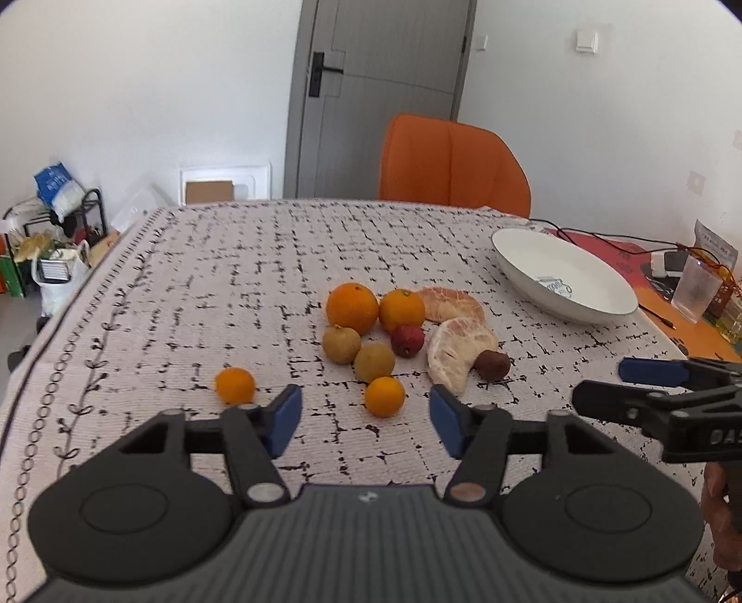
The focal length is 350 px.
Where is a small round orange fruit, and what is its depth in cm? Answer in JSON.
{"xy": [351, 306], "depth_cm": 25.7}
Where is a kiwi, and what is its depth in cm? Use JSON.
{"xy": [374, 361], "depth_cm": 22.3}
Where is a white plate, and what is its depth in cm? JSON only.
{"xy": [557, 275], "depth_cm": 42.0}
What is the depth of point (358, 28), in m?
1.253
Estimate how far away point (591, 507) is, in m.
0.047
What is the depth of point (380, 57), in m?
1.371
